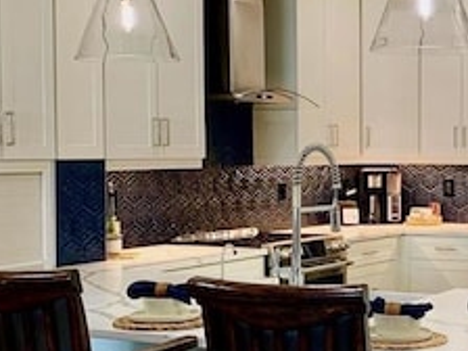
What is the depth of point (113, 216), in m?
5.543
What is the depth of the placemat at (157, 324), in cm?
332.6
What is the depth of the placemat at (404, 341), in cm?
306.6
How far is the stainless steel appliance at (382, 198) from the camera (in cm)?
770.3
